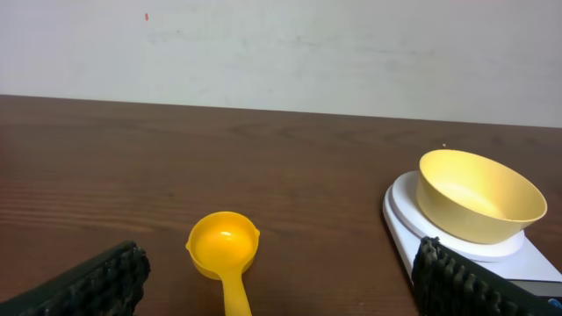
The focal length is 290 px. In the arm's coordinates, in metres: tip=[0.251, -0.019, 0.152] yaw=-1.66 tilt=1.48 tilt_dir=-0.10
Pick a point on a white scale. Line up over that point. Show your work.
White scale: pixel (512, 258)
Spot straight below the gripper: below the picture
Error right in the picture: about 0.246 m
Error up in the picture: about 0.127 m
Picture right, in the arm's axes = (cos(yaw), sin(yaw)) = (cos(-1.66), sin(-1.66)) = (-0.089, -0.996)
Picture up, in the arm's axes = (-sin(yaw), cos(yaw)) = (0.996, -0.089)
Move = error right * picture right + error up * picture up = 0.246 * (-0.089, -0.996) + 0.127 * (0.996, -0.089) = (0.105, -0.256) m
Goal = tip + move = (0.251, -0.019) + (0.105, -0.256) = (0.356, -0.275) m
Length of the move = sqrt(0.105^2 + (-0.256)^2) = 0.277 m
Lined up already (within 0.02 m)? 0.277 >= 0.02, so no
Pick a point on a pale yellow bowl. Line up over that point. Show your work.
Pale yellow bowl: pixel (479, 200)
Spot straight below the gripper: below the picture
Error right in the picture: about 0.245 m
Error up in the picture: about 0.197 m
Picture right, in the arm's axes = (cos(yaw), sin(yaw)) = (cos(-1.66), sin(-1.66)) = (-0.089, -0.996)
Picture up, in the arm's axes = (-sin(yaw), cos(yaw)) = (0.996, -0.089)
Move = error right * picture right + error up * picture up = 0.245 * (-0.089, -0.996) + 0.197 * (0.996, -0.089) = (0.174, -0.262) m
Goal = tip + move = (0.251, -0.019) + (0.174, -0.262) = (0.425, -0.281) m
Length of the move = sqrt(0.174^2 + (-0.262)^2) = 0.315 m
Lined up already (within 0.02 m)? 0.315 >= 0.02, so no
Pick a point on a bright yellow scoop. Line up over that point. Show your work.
Bright yellow scoop: pixel (221, 245)
Spot straight below the gripper: below the picture
Error right in the picture: about -0.048 m
Error up in the picture: about 0.138 m
Picture right, in the arm's axes = (cos(yaw), sin(yaw)) = (cos(-1.66), sin(-1.66)) = (-0.089, -0.996)
Picture up, in the arm's axes = (-sin(yaw), cos(yaw)) = (0.996, -0.089)
Move = error right * picture right + error up * picture up = -0.048 * (-0.089, -0.996) + 0.138 * (0.996, -0.089) = (0.142, 0.036) m
Goal = tip + move = (0.251, -0.019) + (0.142, 0.036) = (0.393, 0.017) m
Length of the move = sqrt(0.142^2 + 0.036^2) = 0.146 m
Lined up already (within 0.02 m)? 0.146 >= 0.02, so no
